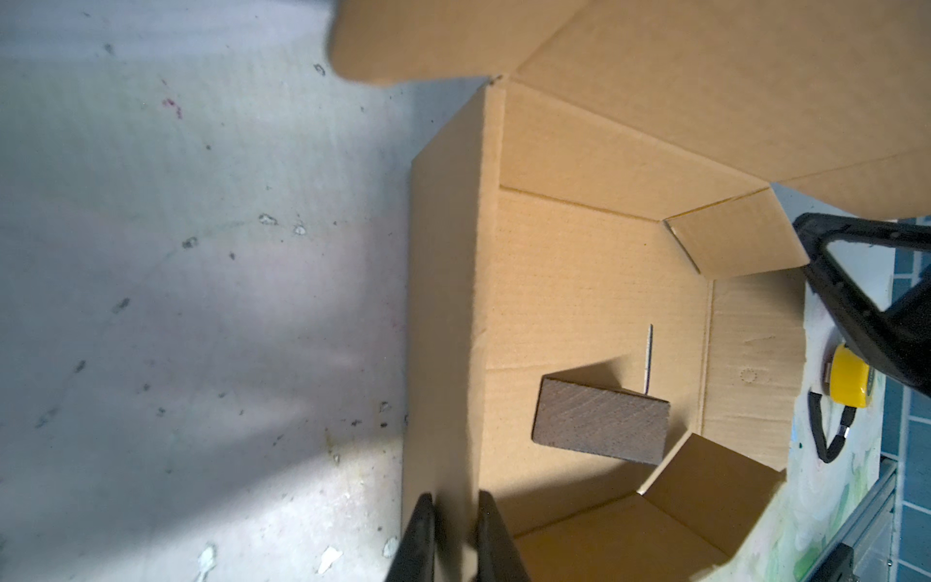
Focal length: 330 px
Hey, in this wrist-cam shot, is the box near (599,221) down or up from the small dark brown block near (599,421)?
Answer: Up
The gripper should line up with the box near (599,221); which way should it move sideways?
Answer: Right
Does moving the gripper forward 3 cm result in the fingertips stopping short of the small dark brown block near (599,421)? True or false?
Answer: True
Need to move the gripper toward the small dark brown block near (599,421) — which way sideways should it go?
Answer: Right
